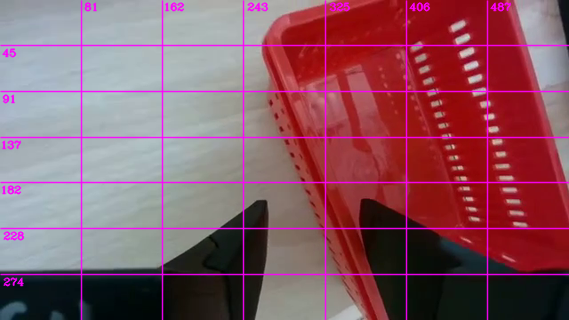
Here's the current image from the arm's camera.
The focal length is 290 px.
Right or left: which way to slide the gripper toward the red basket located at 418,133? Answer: Right
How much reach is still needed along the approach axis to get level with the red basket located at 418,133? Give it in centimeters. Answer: 9.7 cm
